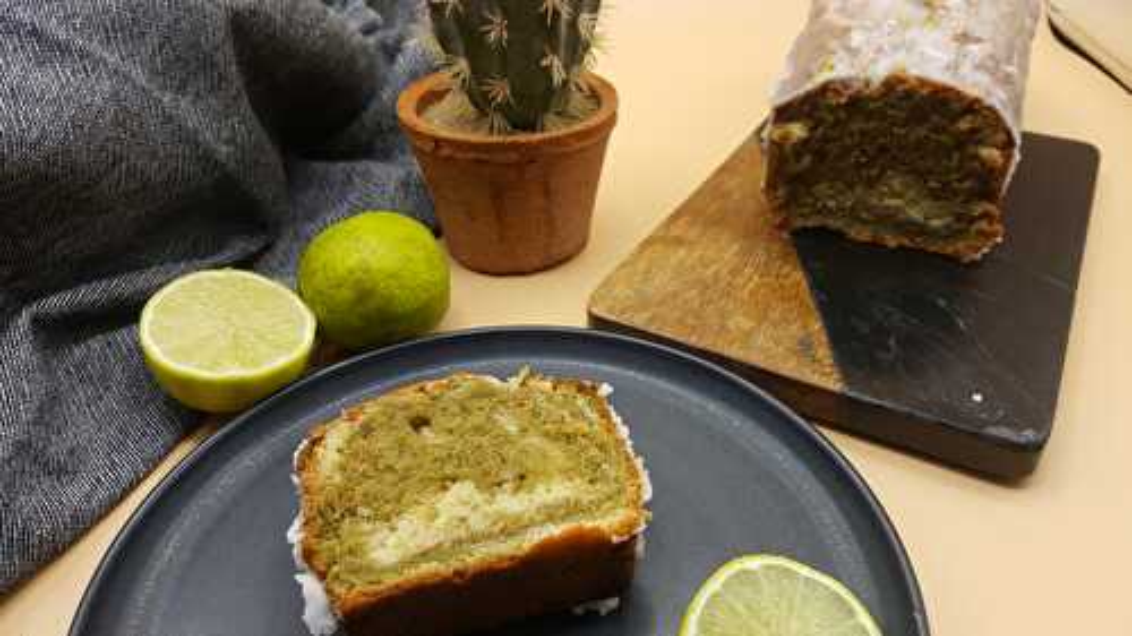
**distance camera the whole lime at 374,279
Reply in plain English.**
42.9 centimeters.

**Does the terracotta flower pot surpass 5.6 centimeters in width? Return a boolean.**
True

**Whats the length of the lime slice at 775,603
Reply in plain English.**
About 4.5 centimeters, I think.

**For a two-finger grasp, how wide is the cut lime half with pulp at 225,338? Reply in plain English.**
I'd put it at 5.5 centimeters.

